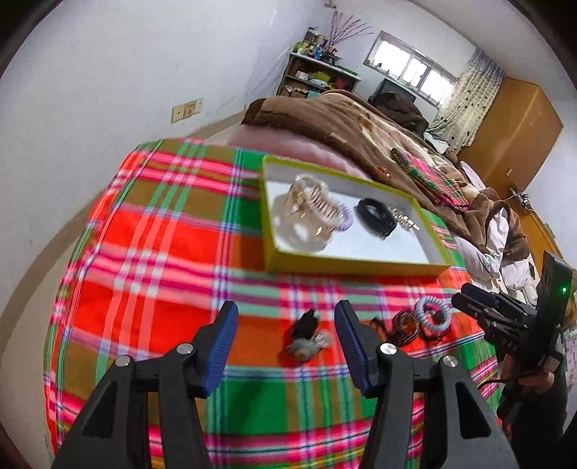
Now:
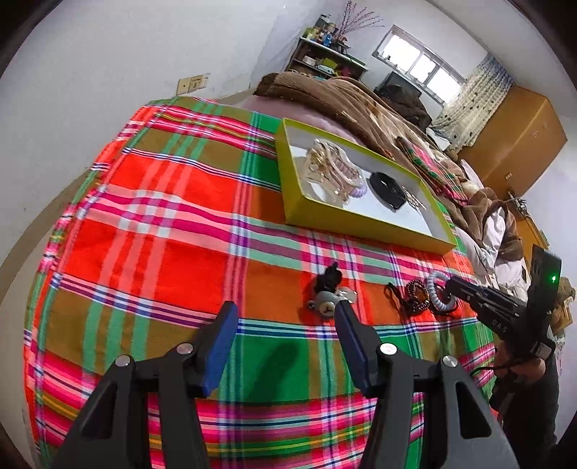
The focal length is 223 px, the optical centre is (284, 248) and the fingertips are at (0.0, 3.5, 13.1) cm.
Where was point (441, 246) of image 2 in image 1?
[435, 269]
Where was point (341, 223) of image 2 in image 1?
[320, 267]
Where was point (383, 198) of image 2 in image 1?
[371, 226]
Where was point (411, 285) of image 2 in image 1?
[399, 317]
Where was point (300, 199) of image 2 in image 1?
[274, 251]
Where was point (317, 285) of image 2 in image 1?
[294, 331]
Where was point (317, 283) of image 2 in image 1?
[294, 330]
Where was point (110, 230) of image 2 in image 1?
[107, 290]
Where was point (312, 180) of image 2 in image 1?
[293, 222]
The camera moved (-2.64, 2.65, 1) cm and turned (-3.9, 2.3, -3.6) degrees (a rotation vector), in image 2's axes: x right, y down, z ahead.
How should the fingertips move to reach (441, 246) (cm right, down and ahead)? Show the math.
Match in image 1: (435, 269)
Lens distortion: too large to triangulate
Depth ~ 25.7 cm
Right of the camera ~ 22.2 cm
Down from the camera ~ -0.3 cm
Offset = (right, down, depth) - fingertips = (22.2, -0.3, 25.7) - (0.0, 3.5, 13.1) = (22.2, -3.8, 12.6) cm
Between the fingers? no
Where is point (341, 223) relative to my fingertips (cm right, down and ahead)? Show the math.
Match in image 1: (320, 267)
Lens distortion: small
Corrected for the turn = (320, 267) rotated by (3.9, -2.3, 3.6) degrees = (310, 254)
Parallax in x = 310 - 341 = -31 px
Pixels from centre = 310 - 284 = 26 px
Depth = (focal length * move right - pixels from centre * move ahead) / parallax = (223 * (-2.64) - 26 * 1) / (-31) = (-588.72 - 26) / (-31) = -614.72 / (-31) = 19.8 cm
Right of the camera = (x - centre x) * depth / focal length = (341 - 284) * 19.8 / 223 = 5.1 cm
Down from the camera = (y - centre y) * depth / focal length = (223 - 248) * 19.8 / 223 = -2.2 cm
Offset = (right, down, depth) - fingertips = (5.1, -2.2, 19.8) - (0.0, 3.5, 13.1) = (5.1, -5.7, 6.7) cm
Between the fingers? no
